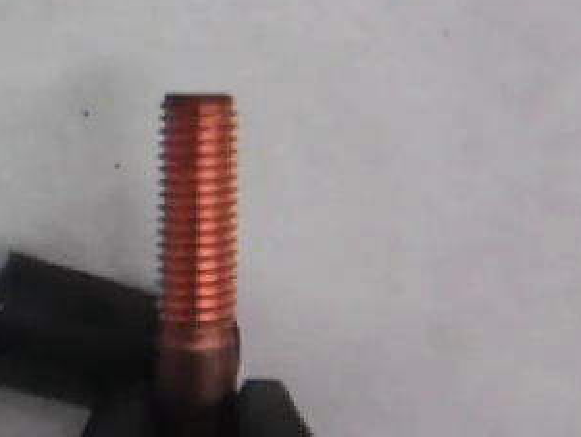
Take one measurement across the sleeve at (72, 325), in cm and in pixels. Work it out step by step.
Actual span ≈ 1.8 cm
Endpoints: (54, 399), (85, 273)
Apparent span = √((85 − 54)² + (399 − 273)²) = 130 px
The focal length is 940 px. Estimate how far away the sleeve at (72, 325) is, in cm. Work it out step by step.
Depth = focal length × actual span ÷ apparent span = 940 × 1.8 ÷ 130 = 13.0 cm
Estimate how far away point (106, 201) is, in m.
0.14
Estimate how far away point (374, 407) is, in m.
0.15
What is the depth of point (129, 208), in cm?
14.0
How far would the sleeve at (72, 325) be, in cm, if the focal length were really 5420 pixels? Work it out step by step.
Depth = focal length × actual span ÷ apparent span = 5420 × 1.8 ÷ 130 = 75.0 cm
